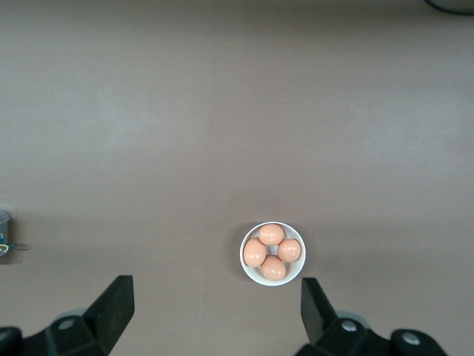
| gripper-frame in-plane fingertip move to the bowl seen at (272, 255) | right by 7.7 cm, down by 12.6 cm |
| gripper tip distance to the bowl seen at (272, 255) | 38.9 cm |
